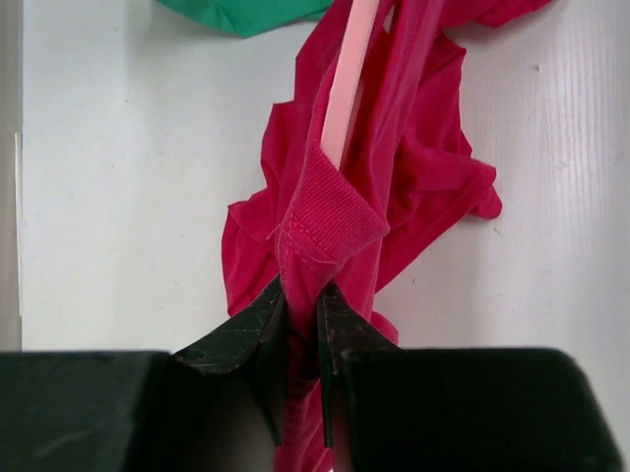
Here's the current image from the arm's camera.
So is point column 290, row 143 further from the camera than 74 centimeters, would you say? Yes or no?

no

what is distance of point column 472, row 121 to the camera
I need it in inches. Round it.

13 inches

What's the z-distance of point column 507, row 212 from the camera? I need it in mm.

326 millimeters

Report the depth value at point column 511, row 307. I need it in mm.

326 millimeters

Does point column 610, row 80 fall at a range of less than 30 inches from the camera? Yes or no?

yes

